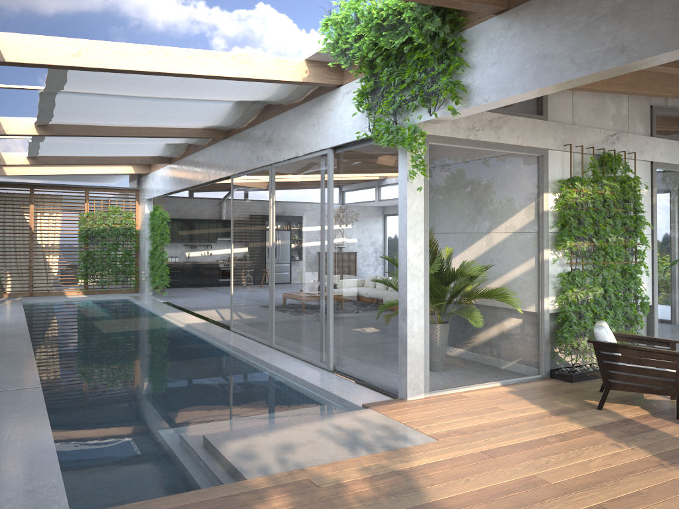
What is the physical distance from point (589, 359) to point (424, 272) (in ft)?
9.37

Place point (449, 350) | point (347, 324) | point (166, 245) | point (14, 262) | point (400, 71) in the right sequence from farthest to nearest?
point (166, 245) > point (14, 262) > point (347, 324) > point (449, 350) > point (400, 71)

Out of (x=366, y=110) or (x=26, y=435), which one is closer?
(x=26, y=435)

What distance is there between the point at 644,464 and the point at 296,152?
5510mm

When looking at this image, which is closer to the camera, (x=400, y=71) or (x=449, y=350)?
(x=400, y=71)

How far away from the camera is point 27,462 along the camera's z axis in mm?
4187

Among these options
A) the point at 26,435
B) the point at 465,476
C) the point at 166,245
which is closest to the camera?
the point at 465,476

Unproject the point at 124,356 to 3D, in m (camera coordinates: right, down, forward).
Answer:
(-3.03, 1.45, 8.31)

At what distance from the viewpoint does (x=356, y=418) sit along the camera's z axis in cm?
525

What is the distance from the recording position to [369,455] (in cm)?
433

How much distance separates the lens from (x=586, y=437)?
4.75m

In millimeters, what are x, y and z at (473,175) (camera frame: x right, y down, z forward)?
(1434, -846, 6279)

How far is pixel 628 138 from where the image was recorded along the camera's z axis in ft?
24.6

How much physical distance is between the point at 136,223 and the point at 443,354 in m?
13.6

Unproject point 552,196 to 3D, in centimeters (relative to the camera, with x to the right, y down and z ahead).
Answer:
(249, -68, 686)

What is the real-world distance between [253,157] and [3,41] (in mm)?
4488

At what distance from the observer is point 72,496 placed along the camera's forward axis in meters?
3.82

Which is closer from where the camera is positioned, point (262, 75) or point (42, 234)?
point (262, 75)

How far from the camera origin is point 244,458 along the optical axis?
14.0 feet

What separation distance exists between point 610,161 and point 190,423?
18.3ft

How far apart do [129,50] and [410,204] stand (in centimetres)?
311

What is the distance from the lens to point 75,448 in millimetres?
4690

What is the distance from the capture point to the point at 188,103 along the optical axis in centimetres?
847
